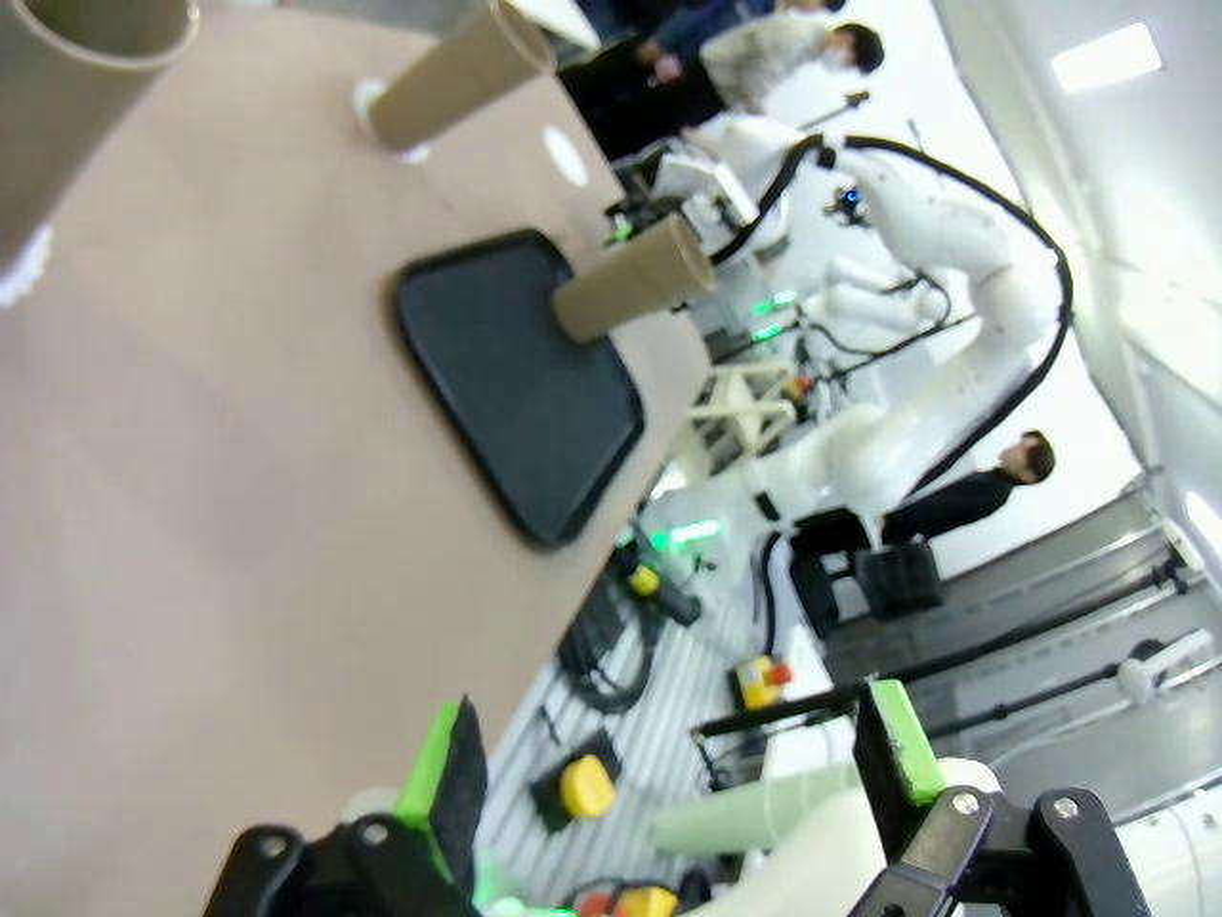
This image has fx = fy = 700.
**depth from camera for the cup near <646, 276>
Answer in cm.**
68.0 cm, roughly.

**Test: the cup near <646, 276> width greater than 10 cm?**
no

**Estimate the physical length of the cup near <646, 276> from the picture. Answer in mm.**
About 165 mm.

